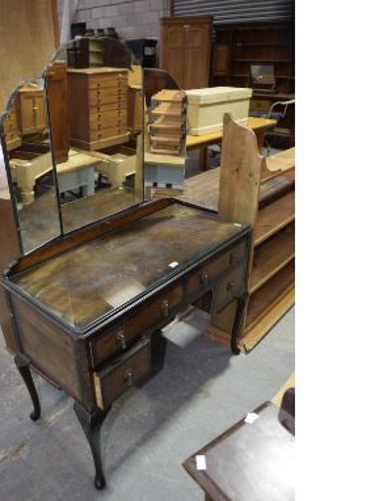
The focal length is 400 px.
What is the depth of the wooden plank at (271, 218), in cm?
263.2
